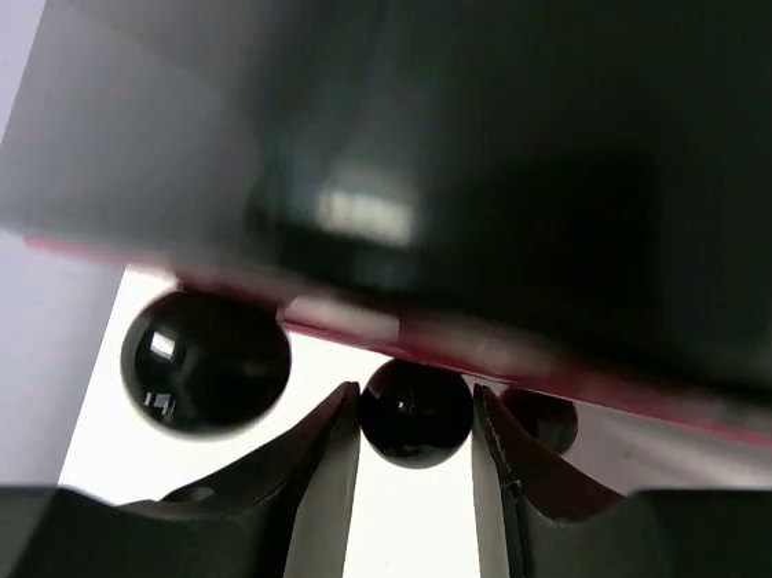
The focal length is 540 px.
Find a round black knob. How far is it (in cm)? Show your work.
Pixel: (207, 358)
Endpoints: (123, 347), (285, 382)
Apparent size = sqrt((285 - 123)**2 + (382 - 347)**2) = 166 px
Real size ~ 2.8 cm
Distance from the camera = focal length * real size / apparent size = 540 * 2.8 / 166 = 9.1 cm
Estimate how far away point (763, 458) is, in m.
0.166
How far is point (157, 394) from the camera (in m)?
0.090
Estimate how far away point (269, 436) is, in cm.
36.0
